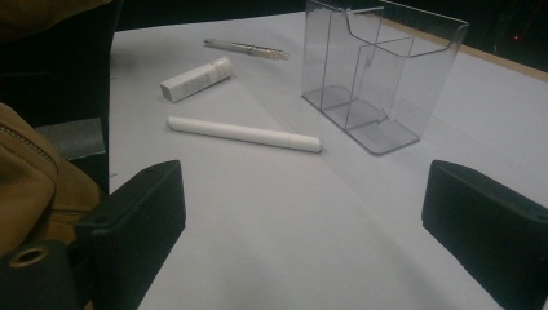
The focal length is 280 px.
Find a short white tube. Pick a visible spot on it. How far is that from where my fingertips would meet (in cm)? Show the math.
Where the fingertips would meet: at (296, 171), depth ≈ 11.2 cm
Short white tube: at (195, 78), depth ≈ 31.7 cm
Ahead = object depth - fingertip depth = 31.7 - 11.2 = 20.5 cm
Right of the fingertips ≈ -9.7 cm
Down from the fingertips ≈ -9.3 cm
Distance = √(ahead² + right² + down²) = √(20.5² + (-9.7)² + (-9.3)²) = 24.5 cm
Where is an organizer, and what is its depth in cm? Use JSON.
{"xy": [380, 76], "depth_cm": 20.6}
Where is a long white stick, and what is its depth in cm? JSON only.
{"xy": [244, 134], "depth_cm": 25.0}
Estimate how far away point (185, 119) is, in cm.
26.2
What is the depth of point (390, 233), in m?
0.18
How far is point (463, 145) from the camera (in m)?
0.26
